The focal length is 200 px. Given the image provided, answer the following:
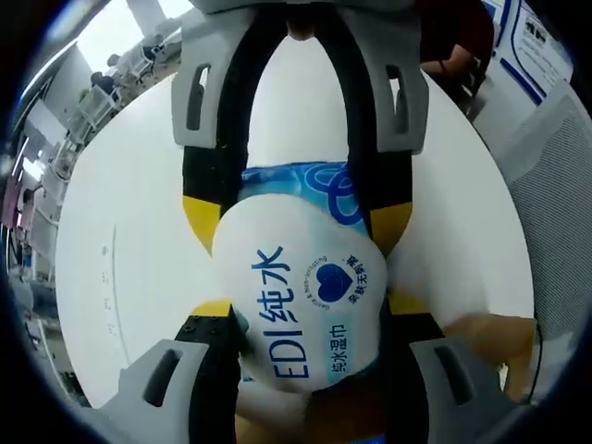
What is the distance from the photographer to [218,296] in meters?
0.15

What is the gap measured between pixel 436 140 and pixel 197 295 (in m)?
0.31

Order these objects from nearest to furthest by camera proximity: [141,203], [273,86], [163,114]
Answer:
[141,203] → [273,86] → [163,114]

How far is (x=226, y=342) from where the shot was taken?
58 millimetres

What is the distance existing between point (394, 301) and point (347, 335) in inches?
1.38

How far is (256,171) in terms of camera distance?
0.09 meters

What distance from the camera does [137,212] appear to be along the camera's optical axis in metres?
0.19

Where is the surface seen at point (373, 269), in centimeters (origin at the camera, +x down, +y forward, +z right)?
(2.3, 7.7, 2.9)

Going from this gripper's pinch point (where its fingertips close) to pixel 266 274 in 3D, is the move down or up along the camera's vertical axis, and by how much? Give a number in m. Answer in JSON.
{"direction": "up", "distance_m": 0.027}

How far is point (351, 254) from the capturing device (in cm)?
7.6

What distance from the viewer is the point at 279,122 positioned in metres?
0.21

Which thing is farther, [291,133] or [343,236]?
[291,133]

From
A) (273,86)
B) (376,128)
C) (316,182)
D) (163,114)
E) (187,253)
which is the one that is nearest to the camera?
(376,128)

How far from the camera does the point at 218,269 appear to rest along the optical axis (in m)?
0.08

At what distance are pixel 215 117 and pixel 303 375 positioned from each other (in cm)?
11.4

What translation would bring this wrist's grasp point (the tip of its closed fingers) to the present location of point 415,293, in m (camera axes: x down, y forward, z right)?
(0.016, 0.013, 0.097)

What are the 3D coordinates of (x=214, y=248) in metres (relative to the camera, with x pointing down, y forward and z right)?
(0.015, 0.084, -0.042)

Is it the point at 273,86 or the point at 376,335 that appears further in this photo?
the point at 273,86

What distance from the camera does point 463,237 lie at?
0.481 ft

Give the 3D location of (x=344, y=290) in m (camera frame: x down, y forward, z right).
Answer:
(0.030, 0.073, 0.016)

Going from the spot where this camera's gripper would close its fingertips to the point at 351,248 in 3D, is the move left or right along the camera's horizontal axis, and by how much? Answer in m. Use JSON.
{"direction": "right", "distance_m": 0.021}

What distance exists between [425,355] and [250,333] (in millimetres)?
74

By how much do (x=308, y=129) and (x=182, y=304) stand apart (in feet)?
0.75

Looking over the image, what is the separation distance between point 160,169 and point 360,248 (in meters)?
0.27

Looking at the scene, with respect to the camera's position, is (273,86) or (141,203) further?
(273,86)

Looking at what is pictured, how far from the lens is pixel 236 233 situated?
78 mm

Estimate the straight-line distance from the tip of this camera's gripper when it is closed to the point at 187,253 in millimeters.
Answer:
124
